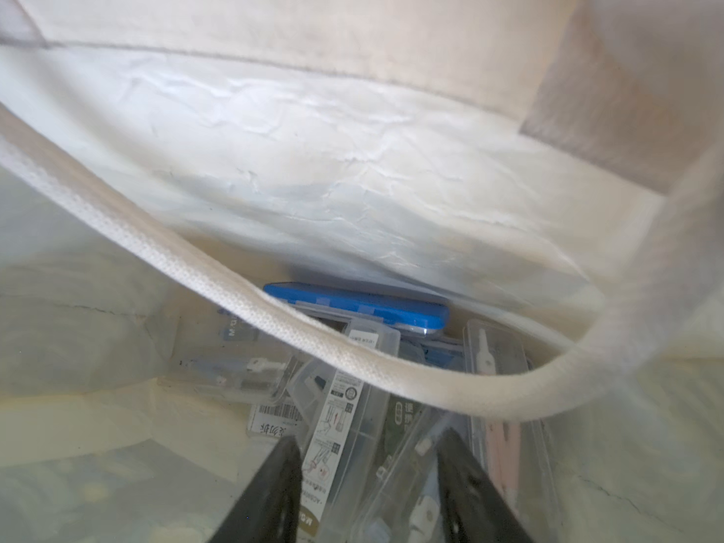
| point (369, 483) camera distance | 19 centimetres |
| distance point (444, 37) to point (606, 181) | 5 centimetres |
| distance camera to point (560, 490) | 20 centimetres |
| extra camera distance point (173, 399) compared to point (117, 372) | 5 centimetres |
